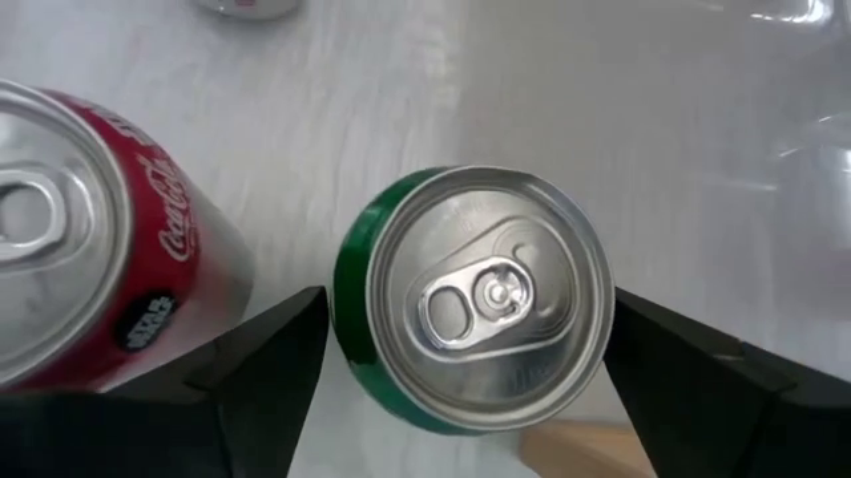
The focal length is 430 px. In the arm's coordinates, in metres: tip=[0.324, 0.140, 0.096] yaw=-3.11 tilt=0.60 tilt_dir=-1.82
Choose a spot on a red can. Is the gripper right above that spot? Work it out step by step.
Red can: at (80, 239)
Where the gripper would land: (466, 312)
Error right in the picture ≈ -0.077 m
Error up in the picture ≈ 0.010 m
Picture right, in the arm's axes = (cos(yaw), sin(yaw)) = (cos(-3.11), sin(-3.11)) = (-1.000, -0.032)
Picture up, in the arm's axes = (-sin(yaw), cos(yaw)) = (0.032, -1.000)
Move = error right × picture right + error up × picture up = -0.077 × (-1.000, -0.032) + 0.010 × (0.032, -1.000) = (0.077, -0.008) m
New position = tip + move = (0.324, 0.140) + (0.077, -0.008) = (0.401, 0.132) m
Distance to move = √(0.077² + (-0.008)²) = 0.077 m
Lined up (within 0.02 m)? 0.077 ≥ 0.02, so no
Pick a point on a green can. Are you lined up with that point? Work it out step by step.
Green can: at (474, 299)
Where the gripper would land: (466, 312)
Error right in the picture ≈ -0.005 m
Error up in the picture ≈ 0.002 m
Picture right, in the arm's axes = (cos(yaw), sin(yaw)) = (cos(-3.11), sin(-3.11)) = (-1.000, -0.032)
Picture up, in the arm's axes = (-sin(yaw), cos(yaw)) = (0.032, -1.000)
Move = error right × picture right + error up × picture up = -0.005 × (-1.000, -0.032) + 0.002 × (0.032, -1.000) = (0.005, -0.002) m
New position = tip + move = (0.324, 0.140) + (0.005, -0.002) = (0.329, 0.138) m
Distance to move = √(0.005² + (-0.002)²) = 0.005 m
Lined up (within 0.02 m)? 0.005 < 0.02, so yes
